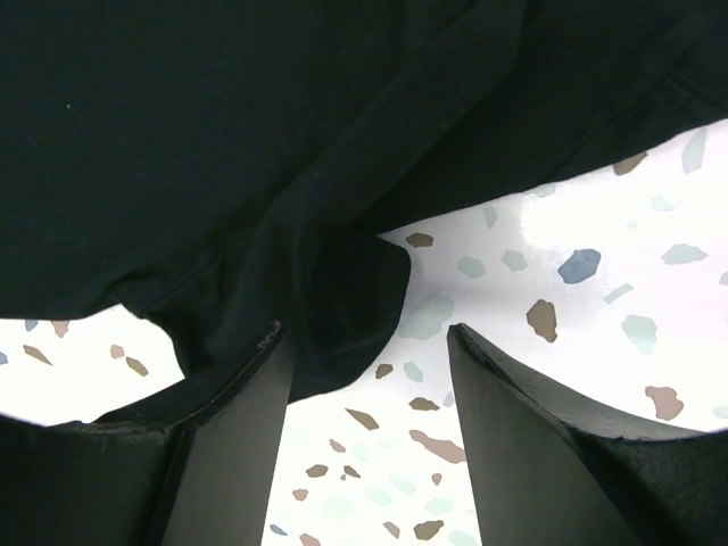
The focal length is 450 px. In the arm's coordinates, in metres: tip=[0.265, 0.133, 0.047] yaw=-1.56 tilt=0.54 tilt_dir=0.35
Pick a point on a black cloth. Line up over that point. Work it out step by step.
Black cloth: pixel (208, 159)
Spot straight below the gripper: (378, 311)
Gap right in the image ≈ -0.070 m
Gap up in the image ≈ 0.052 m
Image right, in the arm's axes = (cos(yaw), sin(yaw)) = (cos(-1.56), sin(-1.56)) = (0.011, -1.000)
Image up, in the arm's axes = (-sin(yaw), cos(yaw)) = (1.000, 0.011)
Move = gap right × image right + gap up × image up = -0.070 × (0.011, -1.000) + 0.052 × (1.000, 0.011) = (0.051, 0.071) m
Goal = tip + move = (0.265, 0.133) + (0.051, 0.071) = (0.316, 0.204) m
Distance to move = √(0.051² + 0.071²) = 0.087 m
Lined up before moving (within 0.02 m)? 0.087 ≥ 0.02, so no
